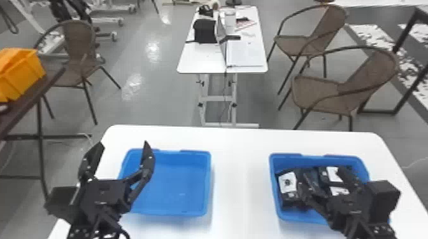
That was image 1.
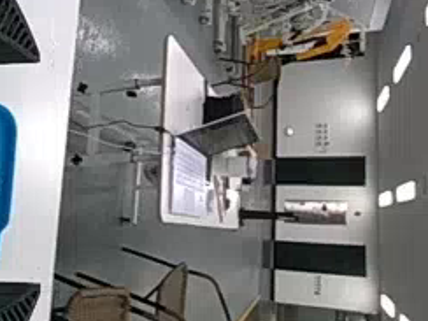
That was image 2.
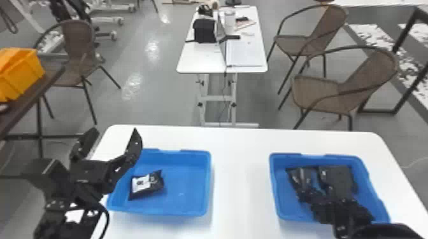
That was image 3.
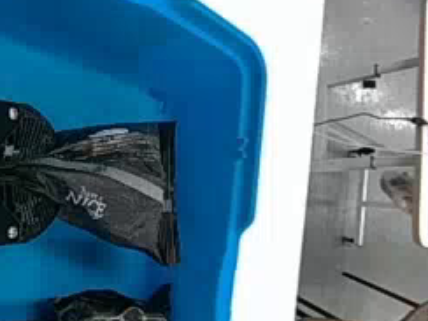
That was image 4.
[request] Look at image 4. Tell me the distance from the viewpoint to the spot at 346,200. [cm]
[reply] 212
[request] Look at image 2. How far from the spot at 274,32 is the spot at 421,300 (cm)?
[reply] 462
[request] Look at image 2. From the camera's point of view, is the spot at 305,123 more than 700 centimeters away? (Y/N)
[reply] Y
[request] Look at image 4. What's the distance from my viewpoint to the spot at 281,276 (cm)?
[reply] 40
